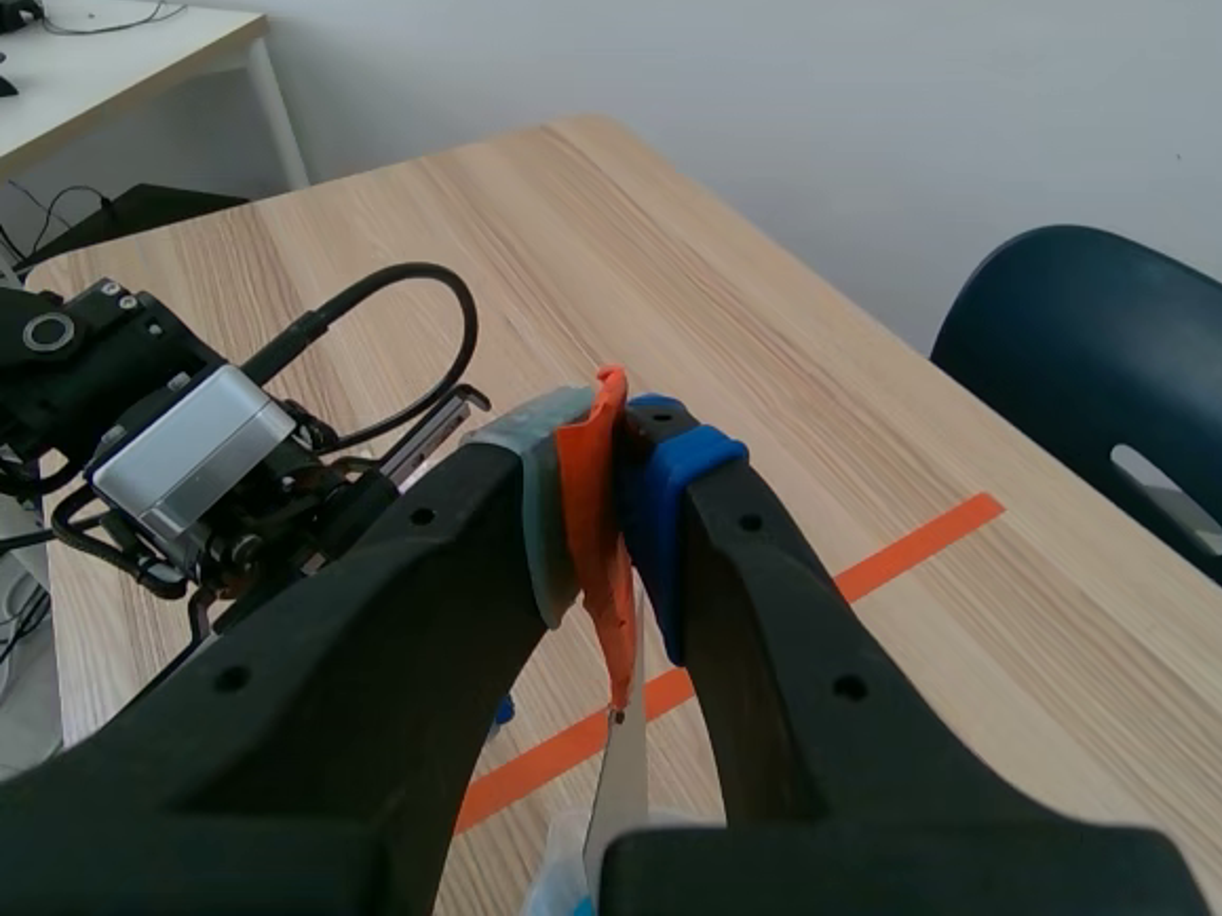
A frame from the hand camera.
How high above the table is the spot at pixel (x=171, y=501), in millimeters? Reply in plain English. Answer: It's 239 mm up.
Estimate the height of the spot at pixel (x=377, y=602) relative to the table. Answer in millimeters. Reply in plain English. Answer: Its height is 362 mm.
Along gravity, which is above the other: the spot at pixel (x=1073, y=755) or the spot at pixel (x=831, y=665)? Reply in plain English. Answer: It's the spot at pixel (x=831, y=665).
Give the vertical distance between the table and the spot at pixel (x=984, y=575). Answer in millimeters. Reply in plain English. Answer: Its height is 0 mm.
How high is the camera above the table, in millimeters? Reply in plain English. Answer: The camera is at 426 mm.
